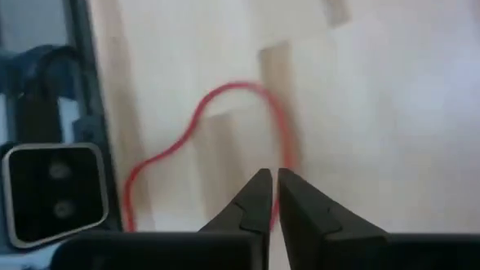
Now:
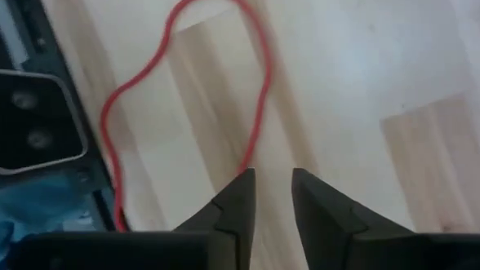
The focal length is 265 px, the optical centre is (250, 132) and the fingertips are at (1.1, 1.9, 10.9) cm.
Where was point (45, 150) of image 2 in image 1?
[68, 218]
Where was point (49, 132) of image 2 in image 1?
[74, 201]
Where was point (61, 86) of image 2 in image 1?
[97, 155]
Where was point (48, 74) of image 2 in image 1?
[88, 143]
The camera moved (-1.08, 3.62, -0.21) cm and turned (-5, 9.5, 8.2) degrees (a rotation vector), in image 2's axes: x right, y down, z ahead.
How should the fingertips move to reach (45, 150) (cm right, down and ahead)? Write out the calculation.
In image 1: (68, 218)
Lens distortion: small
Corrected for the turn = (68, 218) rotated by (5, -9.5, -8.2) degrees = (17, 234)
Disparity in y = 234 - 150 = 84 px
Pixels from centre = 234 - 132 = 102 px
Depth = (focal length * move down - pixels from centre * move ahead) / disparity = (265 * 3.62 - 102 * (-0.21)) / 84 = (959.3 - (-21.42)) / 84 = 980.72 / 84 = 11.7 cm
Right of the camera = (x - centre x) * depth / focal length = (45 - 250) * 11.7 / 265 = -9.1 cm
Down from the camera = (y - centre y) * depth / focal length = (150 - 132) * 11.7 / 265 = 0.8 cm
From the fingertips = (right, down, depth) - fingertips = (-9.1, 0.8, 11.7) - (1.1, 1.9, 10.9) = (-10.2, -1.1, 0.8) cm
Between the fingers? no
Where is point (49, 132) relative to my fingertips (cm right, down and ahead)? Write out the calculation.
In image 1: (74, 201)
Lens distortion: small
Corrected for the turn = (74, 201) rotated by (5, -9.5, -8.2) degrees = (20, 214)
Disparity in y = 214 - 132 = 82 px
Pixels from centre = 214 - 132 = 82 px
Depth = (focal length * move down - pixels from centre * move ahead) / disparity = (265 * 3.62 - 82 * (-0.21)) / 82 = (959.3 - (-17.22)) / 82 = 976.52 / 82 = 11.9 cm
Right of the camera ~ -9.2 cm
Down from the camera ~ 0.0 cm
From the fingertips = (right, down, depth) - fingertips = (-9.2, 0.0, 11.9) - (1.1, 1.9, 10.9) = (-10.3, -1.9, 1.0) cm
Between the fingers? no
